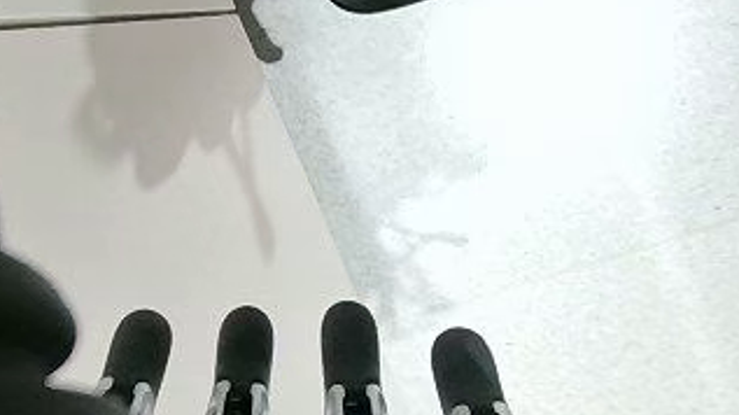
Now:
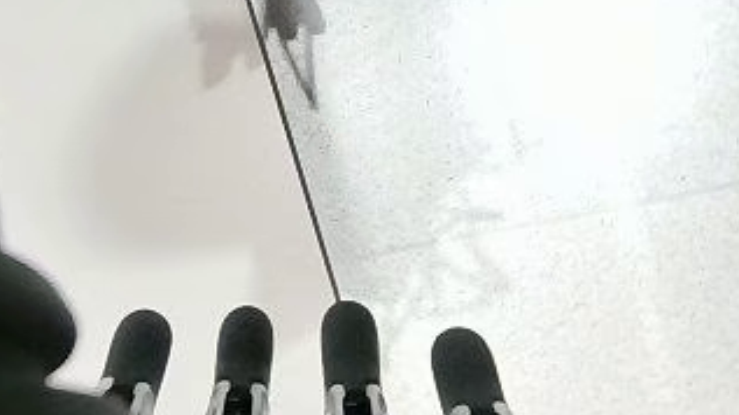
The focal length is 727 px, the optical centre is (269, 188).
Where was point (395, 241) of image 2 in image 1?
[440, 299]
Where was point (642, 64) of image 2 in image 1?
[663, 101]
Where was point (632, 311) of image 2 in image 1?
[685, 342]
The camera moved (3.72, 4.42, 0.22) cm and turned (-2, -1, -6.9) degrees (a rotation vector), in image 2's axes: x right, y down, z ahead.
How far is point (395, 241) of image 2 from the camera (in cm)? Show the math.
In image 1: (440, 299)
Lens distortion: small
Without the rotation = (440, 299) rotated by (2, 1, 6.9) degrees = (439, 294)
Shift in y = 294 - 241 = 53 px
Pixels from centre = 294 - 188 = 106 px
Depth = (focal length * move down - pixels from centre * move ahead) / shift = (727 * 4.42 - 106 * 0.22) / 53 = (3213.34 - 23.32) / 53 = 3190.02 / 53 = 60.2 cm
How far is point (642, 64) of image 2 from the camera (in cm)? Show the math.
In image 1: (663, 101)
Lens distortion: too large to triangulate
Estimated depth ~ 55.6 cm
